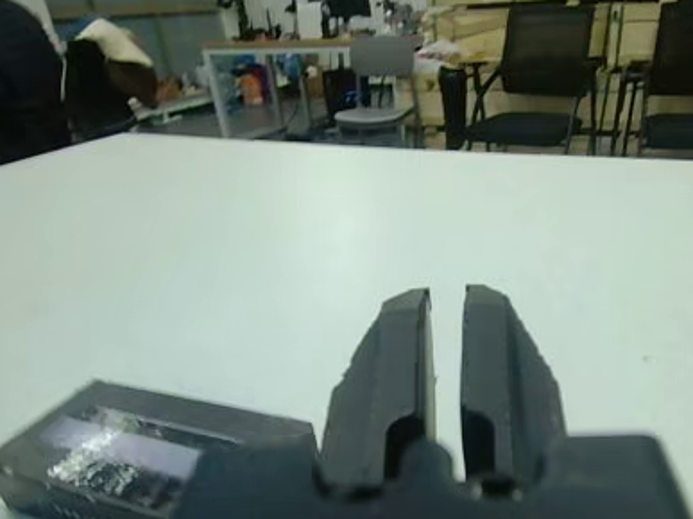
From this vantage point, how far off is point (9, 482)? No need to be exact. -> About 9 inches.
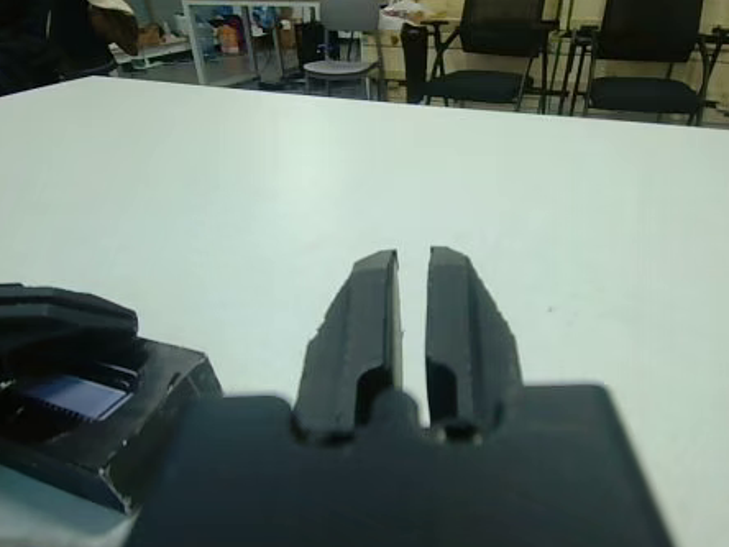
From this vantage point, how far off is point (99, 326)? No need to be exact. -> About 8 inches.
